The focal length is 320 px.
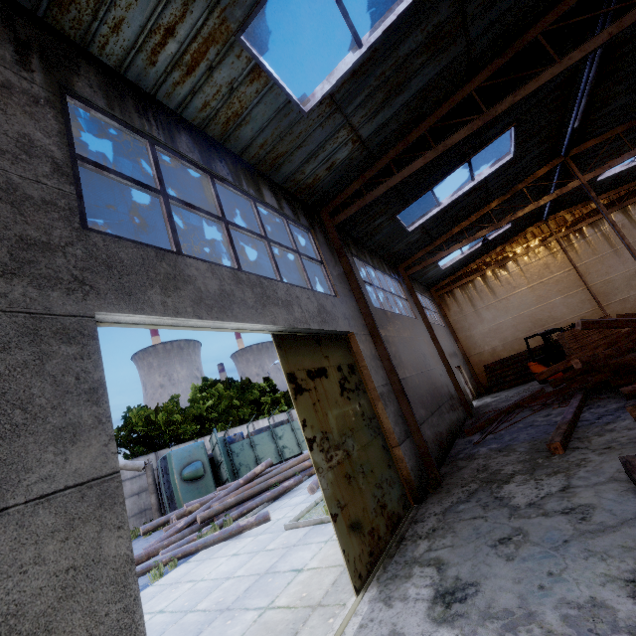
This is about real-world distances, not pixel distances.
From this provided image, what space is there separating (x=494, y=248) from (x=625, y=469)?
19.4m

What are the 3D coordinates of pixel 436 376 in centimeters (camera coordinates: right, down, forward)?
(478, 234, 1279)

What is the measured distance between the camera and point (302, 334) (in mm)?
6066

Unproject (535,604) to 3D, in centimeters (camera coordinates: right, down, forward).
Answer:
(213, 281, 312)

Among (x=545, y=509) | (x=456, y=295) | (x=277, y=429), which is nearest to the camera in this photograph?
(x=545, y=509)

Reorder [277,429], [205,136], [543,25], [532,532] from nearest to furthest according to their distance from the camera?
[532,532]
[205,136]
[543,25]
[277,429]

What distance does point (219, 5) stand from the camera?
450 centimetres

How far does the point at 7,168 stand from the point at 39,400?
6.91 ft

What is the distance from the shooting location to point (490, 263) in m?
21.6

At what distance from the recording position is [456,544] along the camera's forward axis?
466 centimetres

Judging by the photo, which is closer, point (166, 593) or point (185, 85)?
point (185, 85)

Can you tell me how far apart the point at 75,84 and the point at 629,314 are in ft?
50.1

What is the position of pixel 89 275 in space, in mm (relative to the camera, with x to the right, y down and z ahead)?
(-2128, -394, 2967)

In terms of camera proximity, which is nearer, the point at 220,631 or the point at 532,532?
the point at 532,532

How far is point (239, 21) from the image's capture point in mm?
4754

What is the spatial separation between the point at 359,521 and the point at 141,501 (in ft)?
57.7

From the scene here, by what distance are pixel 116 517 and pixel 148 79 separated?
5854mm

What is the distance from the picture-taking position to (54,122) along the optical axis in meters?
3.38

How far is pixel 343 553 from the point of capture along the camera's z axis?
439 centimetres

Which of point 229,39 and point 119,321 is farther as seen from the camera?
point 229,39

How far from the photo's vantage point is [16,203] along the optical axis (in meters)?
2.72

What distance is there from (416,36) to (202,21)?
4.06 meters

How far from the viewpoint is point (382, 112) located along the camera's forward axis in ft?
24.2
